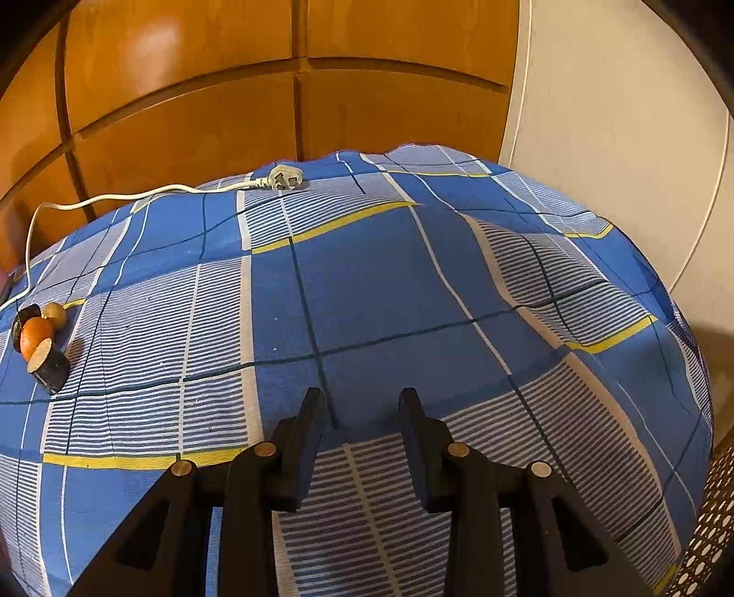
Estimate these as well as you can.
- What's the distance to the point at (533,205) from the camera position? (Unit: meters) A rough figure will do.
- 0.30 m
- What's the distance to the point at (488,216) from the camera position? (Unit: meters) A rough figure will do.
- 0.26 m
- What's the distance to the point at (304,274) from the camera position? (Unit: meters) A rough figure will do.
- 0.19 m
- What's the distance to the point at (344,474) from the camera position? (Unit: meters) A rough figure will do.
- 0.10 m
- What's the distance to the point at (505,390) from the camera position? (Unit: meters) A rough figure will do.
- 0.13 m
- What's the distance to the point at (504,355) from the camera position? (Unit: meters) A rough figure will do.
- 0.14 m
- Find the distance between the point at (187,241) and the camera. (Unit: meters) A rough figure will do.
- 0.22 m
